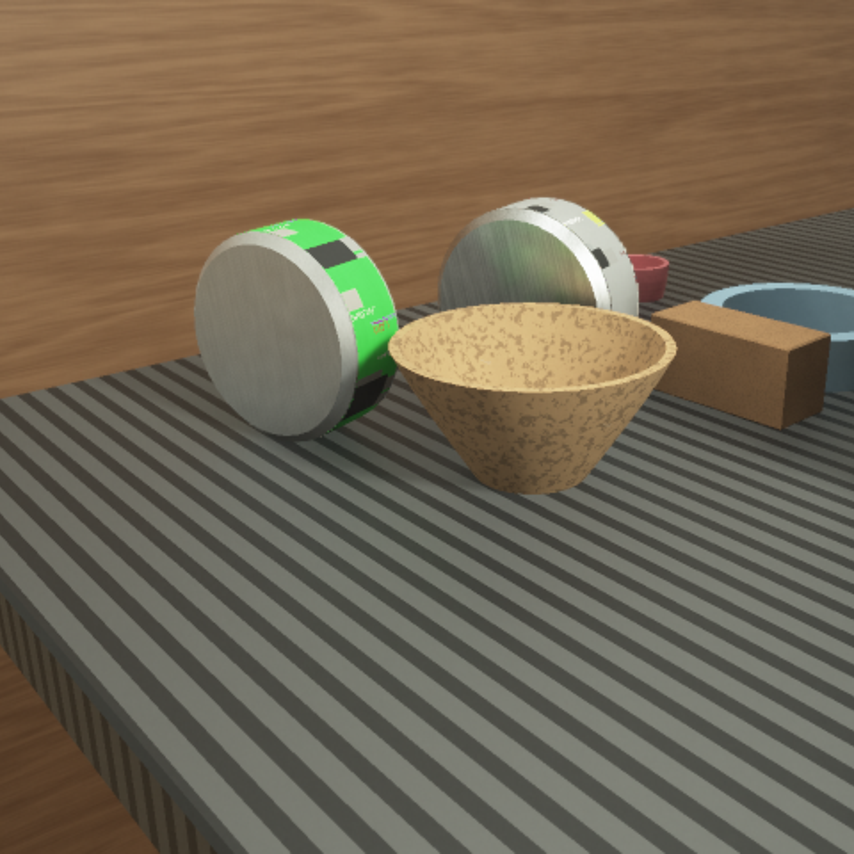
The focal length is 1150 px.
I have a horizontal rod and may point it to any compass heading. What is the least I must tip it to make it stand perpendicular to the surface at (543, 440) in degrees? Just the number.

31

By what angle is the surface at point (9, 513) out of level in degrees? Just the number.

0

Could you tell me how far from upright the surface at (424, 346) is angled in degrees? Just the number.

28

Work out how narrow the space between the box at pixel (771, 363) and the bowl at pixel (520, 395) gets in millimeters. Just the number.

52

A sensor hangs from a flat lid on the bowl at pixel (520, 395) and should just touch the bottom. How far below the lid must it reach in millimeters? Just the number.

48

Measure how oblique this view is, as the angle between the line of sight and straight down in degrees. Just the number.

68

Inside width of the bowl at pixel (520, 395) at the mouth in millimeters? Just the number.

97

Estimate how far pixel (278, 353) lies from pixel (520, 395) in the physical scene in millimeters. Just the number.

118

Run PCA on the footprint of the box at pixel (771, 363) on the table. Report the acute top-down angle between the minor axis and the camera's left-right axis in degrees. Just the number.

40

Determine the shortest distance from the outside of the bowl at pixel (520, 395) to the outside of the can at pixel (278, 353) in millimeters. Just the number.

7

